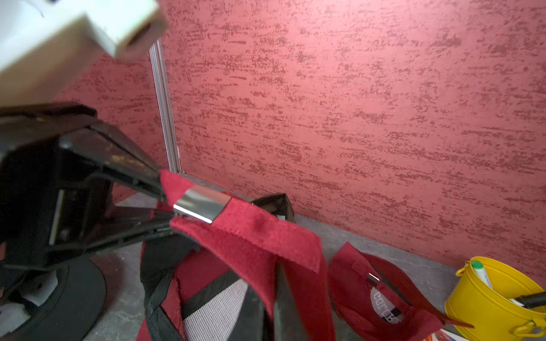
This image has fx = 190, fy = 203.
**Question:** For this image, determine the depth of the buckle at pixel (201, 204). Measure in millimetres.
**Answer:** I'd estimate 103 mm.

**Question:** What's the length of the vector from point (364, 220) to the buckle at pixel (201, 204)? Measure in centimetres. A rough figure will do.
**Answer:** Best guess: 55 cm.

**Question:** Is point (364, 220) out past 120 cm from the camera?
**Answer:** no

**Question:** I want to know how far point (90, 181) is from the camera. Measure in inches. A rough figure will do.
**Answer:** I'd say 4 in.

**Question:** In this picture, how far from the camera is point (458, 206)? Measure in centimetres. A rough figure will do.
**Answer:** Its depth is about 43 cm.

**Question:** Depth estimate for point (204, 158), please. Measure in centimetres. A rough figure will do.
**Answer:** Roughly 79 cm from the viewpoint.

